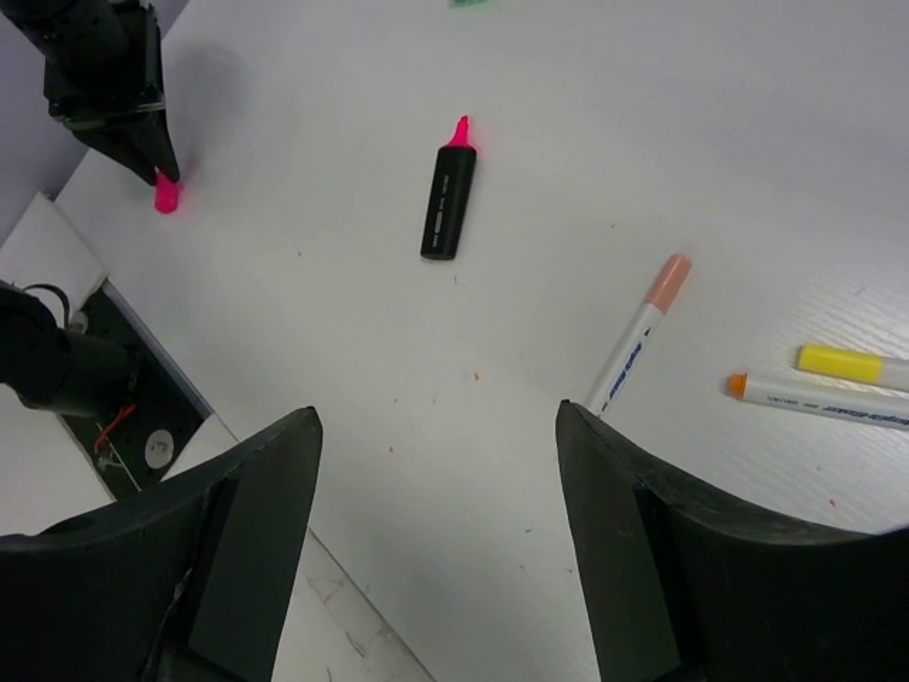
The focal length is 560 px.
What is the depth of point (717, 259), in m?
0.290
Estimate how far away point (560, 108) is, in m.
0.351
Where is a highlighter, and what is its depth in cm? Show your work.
Location: (456, 159)
Edges: (432, 185), (469, 192)
Span in pixels = sqrt((469 - 432)^2 + (192 - 185)^2) = 38 px
Actual span: about 2.4 cm
Distance from the camera = focal length * actual span / span in pixels = 560 * 2.4 / 38 = 35.4 cm
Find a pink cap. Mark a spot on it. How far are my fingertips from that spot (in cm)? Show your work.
Where the fingertips would meet: at (437, 417), depth: about 14.9 cm
Pink cap: at (676, 269), depth: about 28.9 cm
Ahead = object depth - fingertip depth = 28.9 - 14.9 = 14.0 cm
Right of the fingertips: about 11.9 cm
Down from the fingertips: about -5.8 cm
Total distance = sqrt(ahead^2 + right^2 + down^2) = sqrt(14.0^2 + 11.9^2 + (-5.8)^2) = 19.3 cm
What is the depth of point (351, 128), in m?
0.424
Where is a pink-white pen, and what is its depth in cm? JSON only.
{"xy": [627, 354], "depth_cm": 29.1}
